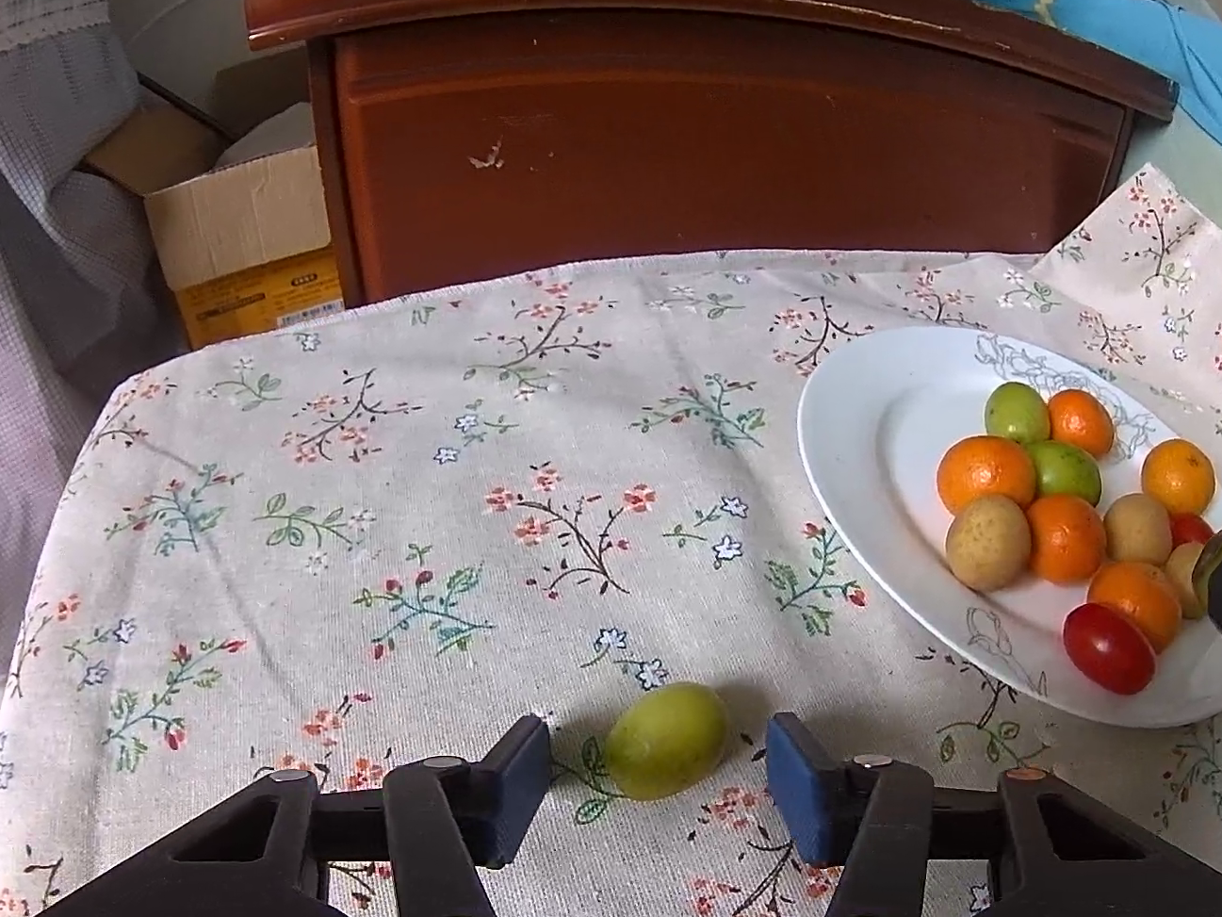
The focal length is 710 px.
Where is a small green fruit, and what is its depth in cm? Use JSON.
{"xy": [666, 741], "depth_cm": 15.2}
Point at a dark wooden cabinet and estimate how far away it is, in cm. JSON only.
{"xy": [717, 156], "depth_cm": 28.6}
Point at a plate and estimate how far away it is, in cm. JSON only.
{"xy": [860, 437], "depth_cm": 23.9}
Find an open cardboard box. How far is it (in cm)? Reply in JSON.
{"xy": [237, 240], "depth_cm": 34.3}
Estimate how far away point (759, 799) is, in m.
0.161
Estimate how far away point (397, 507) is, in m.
0.219
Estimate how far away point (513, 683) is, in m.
0.180
